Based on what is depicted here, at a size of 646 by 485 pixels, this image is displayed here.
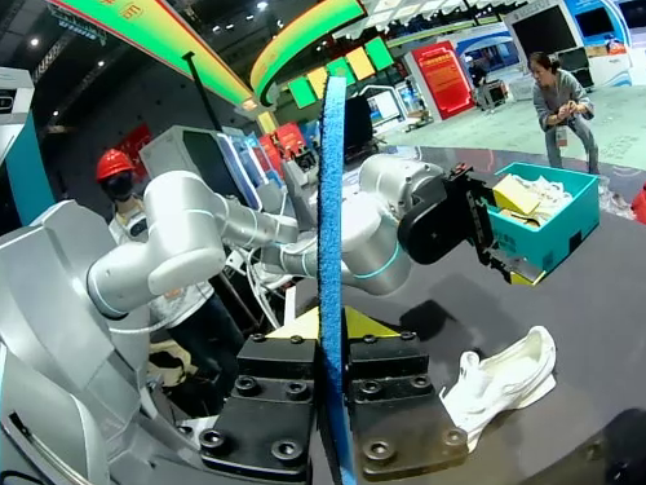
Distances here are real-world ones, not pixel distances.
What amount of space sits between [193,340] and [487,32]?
32.384 feet

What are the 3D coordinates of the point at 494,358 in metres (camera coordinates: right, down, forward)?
(0.259, 0.188, 0.336)

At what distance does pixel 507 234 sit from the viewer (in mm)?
553

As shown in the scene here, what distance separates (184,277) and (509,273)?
449 mm

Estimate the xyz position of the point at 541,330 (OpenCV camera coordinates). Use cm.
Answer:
(31.2, 13.9, 28.8)

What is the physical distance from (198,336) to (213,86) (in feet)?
24.637

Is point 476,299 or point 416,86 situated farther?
point 416,86

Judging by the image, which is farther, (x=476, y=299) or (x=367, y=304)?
(x=367, y=304)

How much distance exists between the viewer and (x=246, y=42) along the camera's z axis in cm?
626.3

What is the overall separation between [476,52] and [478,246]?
30.585 ft

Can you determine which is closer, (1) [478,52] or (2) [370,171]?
(2) [370,171]

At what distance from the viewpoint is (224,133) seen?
638.3 centimetres

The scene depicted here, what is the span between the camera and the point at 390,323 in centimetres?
66.4

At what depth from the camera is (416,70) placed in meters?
6.591

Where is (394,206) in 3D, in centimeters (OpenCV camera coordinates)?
(10.4, -5.2, 38.6)

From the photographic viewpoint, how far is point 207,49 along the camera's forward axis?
553.6cm

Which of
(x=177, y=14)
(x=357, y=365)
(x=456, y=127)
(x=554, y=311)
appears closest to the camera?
(x=357, y=365)

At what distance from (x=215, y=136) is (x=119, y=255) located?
6527 millimetres

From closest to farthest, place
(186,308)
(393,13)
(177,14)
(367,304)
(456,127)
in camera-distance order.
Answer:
(367,304), (186,308), (177,14), (456,127), (393,13)

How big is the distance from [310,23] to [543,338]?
27.292 ft

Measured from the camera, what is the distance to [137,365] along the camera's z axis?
44.5 centimetres

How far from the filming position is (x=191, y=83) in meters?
6.219

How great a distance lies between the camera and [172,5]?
368.8cm
